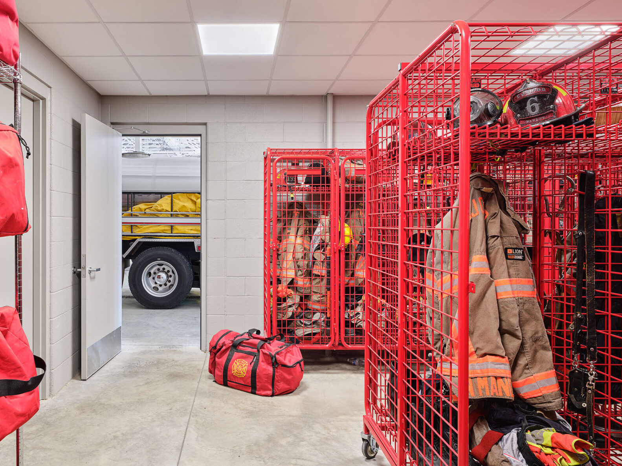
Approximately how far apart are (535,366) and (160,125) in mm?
3874

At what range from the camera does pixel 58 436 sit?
7.72ft

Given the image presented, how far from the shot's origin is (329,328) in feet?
11.7

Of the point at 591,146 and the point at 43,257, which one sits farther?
the point at 43,257

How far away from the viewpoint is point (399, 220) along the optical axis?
1605mm

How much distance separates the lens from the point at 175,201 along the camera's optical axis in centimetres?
603

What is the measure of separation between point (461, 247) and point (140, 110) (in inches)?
149

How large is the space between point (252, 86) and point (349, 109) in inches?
40.5

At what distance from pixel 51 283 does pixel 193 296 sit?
13.0ft

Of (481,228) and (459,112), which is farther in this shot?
(481,228)

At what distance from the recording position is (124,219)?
19.3 ft

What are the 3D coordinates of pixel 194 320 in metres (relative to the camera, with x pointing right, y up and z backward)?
(-1.56, -1.17, -5.31)

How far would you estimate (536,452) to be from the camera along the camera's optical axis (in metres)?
1.28

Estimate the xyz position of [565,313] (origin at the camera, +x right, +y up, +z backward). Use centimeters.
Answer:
(108, -34, -173)

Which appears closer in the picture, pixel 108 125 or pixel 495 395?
pixel 495 395

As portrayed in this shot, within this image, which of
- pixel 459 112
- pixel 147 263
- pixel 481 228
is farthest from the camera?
pixel 147 263

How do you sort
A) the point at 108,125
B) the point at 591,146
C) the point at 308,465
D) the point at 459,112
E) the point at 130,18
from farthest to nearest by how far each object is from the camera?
the point at 108,125 > the point at 130,18 > the point at 308,465 > the point at 591,146 > the point at 459,112

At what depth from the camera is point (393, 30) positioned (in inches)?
110

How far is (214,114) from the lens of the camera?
4055mm

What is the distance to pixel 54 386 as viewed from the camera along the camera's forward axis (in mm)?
2952

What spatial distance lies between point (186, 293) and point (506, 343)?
5198mm

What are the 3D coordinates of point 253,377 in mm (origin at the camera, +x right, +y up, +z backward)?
(-436, -1097, -3014)

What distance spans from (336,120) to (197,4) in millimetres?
2000
